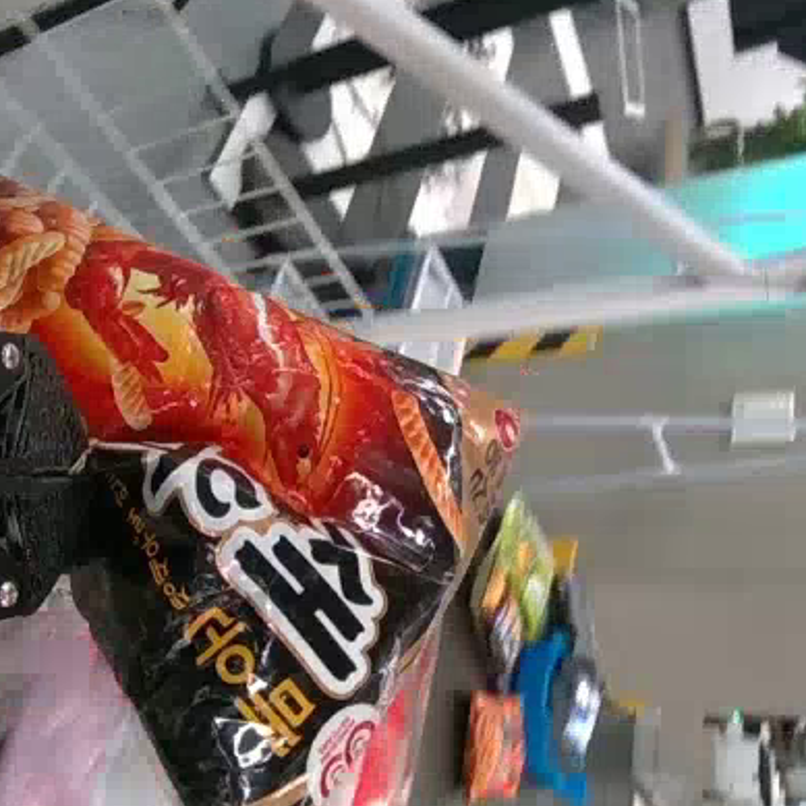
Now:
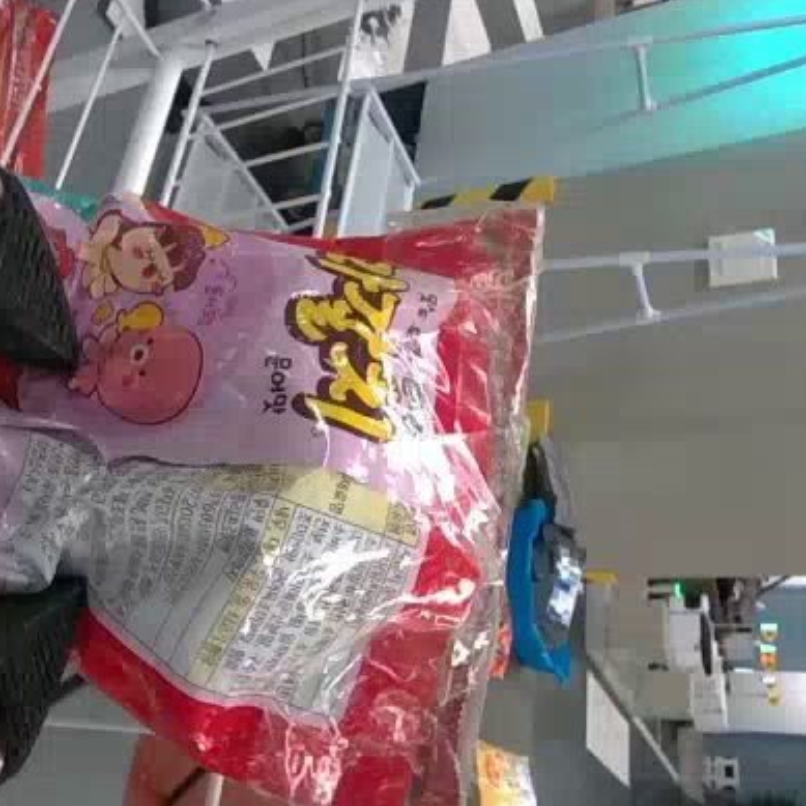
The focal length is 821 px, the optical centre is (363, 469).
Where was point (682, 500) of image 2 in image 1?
[703, 640]
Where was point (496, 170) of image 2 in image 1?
[545, 321]
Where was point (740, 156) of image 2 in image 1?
[764, 326]
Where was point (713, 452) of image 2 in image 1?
[728, 599]
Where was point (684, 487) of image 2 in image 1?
[704, 629]
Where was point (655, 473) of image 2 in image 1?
[675, 613]
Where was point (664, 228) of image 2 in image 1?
[691, 387]
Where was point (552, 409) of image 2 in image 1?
[578, 549]
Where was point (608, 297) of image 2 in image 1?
[636, 447]
